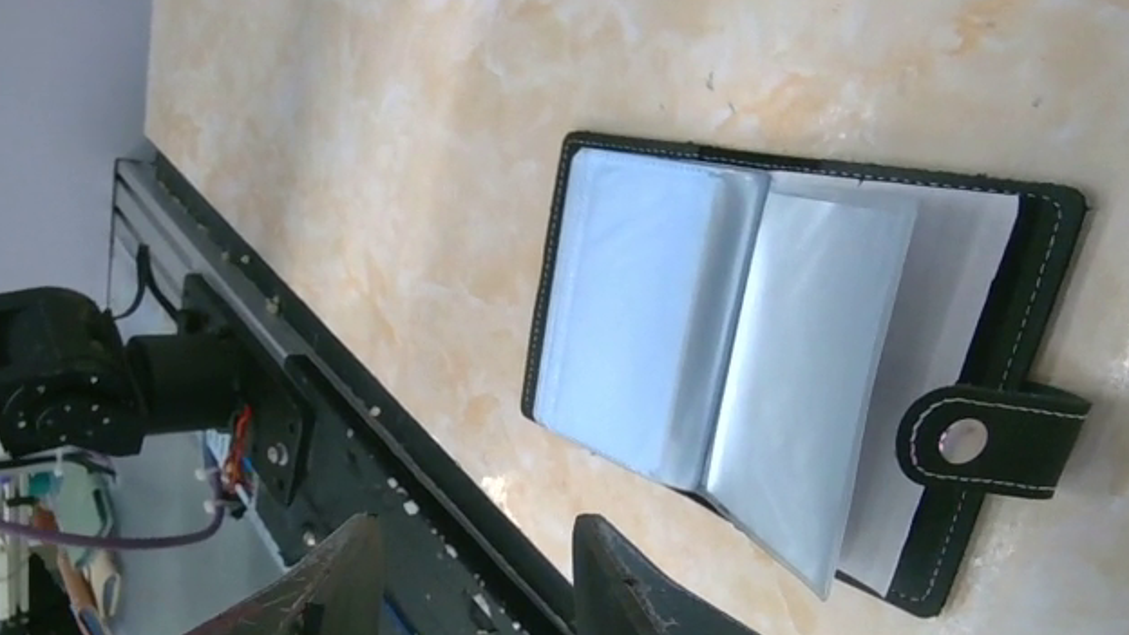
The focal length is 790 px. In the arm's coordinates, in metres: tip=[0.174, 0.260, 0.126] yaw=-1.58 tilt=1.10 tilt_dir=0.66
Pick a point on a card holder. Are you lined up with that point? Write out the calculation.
Card holder: at (974, 436)
Where the gripper would land if lowered vertically: (767, 475)
Gap right in the picture: about 0.058 m
Gap up in the picture: about 0.018 m
Picture right, in the arm's axes = (cos(yaw), sin(yaw)) = (cos(-1.58), sin(-1.58)) = (-0.009, -1.000)
Picture up, in the arm's axes = (-sin(yaw), cos(yaw)) = (1.000, -0.009)
Move = gap right * picture right + gap up * picture up = 0.058 * (-0.009, -1.000) + 0.018 * (1.000, -0.009) = (0.017, -0.058) m
Target = tip + move = (0.174, 0.260) + (0.017, -0.058) = (0.191, 0.202) m
Length of the move = sqrt(0.017^2 + (-0.058)^2) = 0.060 m
Lined up (within 0.02 m)? 0.060 >= 0.02, so no
